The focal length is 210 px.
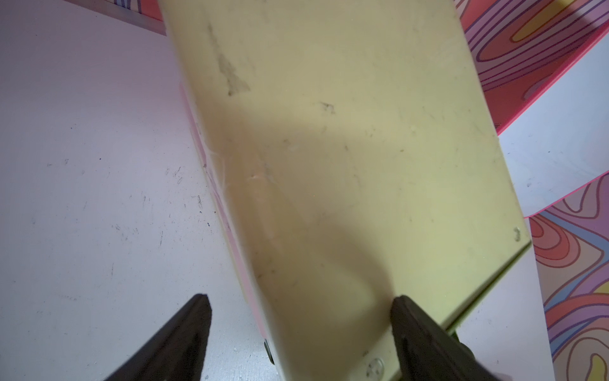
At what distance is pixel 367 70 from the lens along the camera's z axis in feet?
0.365

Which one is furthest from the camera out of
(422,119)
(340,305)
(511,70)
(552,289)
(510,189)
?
(552,289)

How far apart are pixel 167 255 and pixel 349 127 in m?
0.259

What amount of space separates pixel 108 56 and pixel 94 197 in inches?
6.56

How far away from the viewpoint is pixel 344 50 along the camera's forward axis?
0.350ft

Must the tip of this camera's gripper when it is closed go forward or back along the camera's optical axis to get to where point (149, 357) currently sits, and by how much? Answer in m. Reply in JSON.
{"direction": "back", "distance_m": 0.033}

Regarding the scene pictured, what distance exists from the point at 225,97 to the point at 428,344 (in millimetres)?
107

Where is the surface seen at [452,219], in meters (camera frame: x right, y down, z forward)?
(0.087, 0.017, 0.125)

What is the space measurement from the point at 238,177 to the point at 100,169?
0.879ft

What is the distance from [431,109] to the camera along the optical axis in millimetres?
131

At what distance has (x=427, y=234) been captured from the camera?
0.372ft

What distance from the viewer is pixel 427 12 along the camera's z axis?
14.2 centimetres

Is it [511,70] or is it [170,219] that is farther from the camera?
[511,70]

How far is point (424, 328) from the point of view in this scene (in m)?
0.074

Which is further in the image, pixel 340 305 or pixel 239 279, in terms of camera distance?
pixel 239 279

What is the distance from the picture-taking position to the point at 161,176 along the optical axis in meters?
0.265

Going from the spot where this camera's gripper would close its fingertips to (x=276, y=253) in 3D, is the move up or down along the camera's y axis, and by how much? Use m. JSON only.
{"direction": "up", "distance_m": 0.028}

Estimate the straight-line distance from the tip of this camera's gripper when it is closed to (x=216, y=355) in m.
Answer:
0.234

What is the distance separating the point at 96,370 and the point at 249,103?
306 mm

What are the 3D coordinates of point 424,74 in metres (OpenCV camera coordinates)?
(0.075, -0.066, 0.132)

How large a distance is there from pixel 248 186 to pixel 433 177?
0.346ft

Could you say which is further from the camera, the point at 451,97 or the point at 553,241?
the point at 553,241

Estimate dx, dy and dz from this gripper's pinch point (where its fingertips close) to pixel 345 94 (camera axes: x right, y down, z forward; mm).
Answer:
(20, -93, 8)

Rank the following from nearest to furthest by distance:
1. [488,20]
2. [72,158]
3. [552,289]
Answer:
[72,158], [488,20], [552,289]

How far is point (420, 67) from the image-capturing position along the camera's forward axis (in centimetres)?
13.1

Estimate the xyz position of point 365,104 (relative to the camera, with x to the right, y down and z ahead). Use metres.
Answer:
(0.031, -0.040, 0.108)

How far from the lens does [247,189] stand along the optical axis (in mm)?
78
